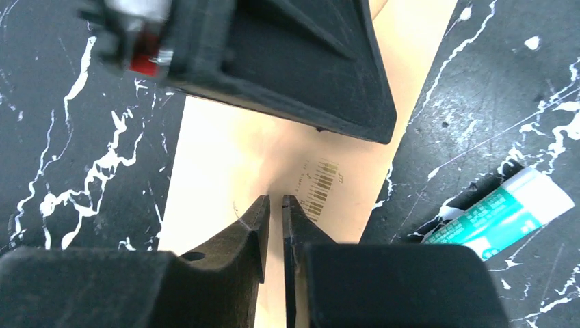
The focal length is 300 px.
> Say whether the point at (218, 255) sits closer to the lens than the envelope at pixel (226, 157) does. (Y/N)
Y
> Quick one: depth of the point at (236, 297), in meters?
roughly 0.064 m
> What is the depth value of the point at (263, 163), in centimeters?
roughly 15.2 cm
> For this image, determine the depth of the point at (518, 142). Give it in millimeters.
roughly 120 mm
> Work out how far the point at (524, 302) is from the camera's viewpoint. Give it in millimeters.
roughly 131 mm
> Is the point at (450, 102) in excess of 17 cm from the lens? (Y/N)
N
